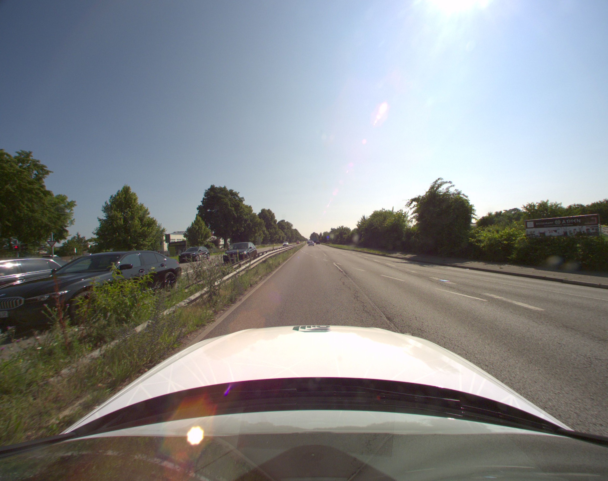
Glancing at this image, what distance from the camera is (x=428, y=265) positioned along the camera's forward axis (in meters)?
14.3

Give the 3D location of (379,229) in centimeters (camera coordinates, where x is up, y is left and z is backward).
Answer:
(148, -1090, -3472)

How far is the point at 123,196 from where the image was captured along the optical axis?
31597 millimetres

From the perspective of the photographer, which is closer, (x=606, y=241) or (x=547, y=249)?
(x=606, y=241)

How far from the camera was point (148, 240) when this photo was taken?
33.5 m

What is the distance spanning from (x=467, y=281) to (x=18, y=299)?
1238 cm

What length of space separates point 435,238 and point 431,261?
458 cm

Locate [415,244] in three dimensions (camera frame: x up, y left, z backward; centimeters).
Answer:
(-56, -1119, -2385)

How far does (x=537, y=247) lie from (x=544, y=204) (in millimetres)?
24966

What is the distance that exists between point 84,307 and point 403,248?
89.1 feet

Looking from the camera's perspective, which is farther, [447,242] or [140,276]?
[447,242]

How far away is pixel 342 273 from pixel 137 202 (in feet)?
117

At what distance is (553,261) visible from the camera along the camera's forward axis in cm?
1221

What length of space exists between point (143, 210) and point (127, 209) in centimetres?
202

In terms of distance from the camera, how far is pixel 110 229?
30.1 m

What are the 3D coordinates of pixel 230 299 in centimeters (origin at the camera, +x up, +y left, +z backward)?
(-143, 189, -552)

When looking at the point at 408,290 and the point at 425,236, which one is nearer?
the point at 408,290

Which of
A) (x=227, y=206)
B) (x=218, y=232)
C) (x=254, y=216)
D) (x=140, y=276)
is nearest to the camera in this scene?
(x=140, y=276)

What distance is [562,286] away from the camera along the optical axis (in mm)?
8244

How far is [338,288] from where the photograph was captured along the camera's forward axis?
24.0 ft

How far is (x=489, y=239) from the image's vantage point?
1531 centimetres

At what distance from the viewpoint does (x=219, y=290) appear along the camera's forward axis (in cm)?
534

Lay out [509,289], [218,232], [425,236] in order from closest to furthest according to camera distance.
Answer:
[509,289], [425,236], [218,232]
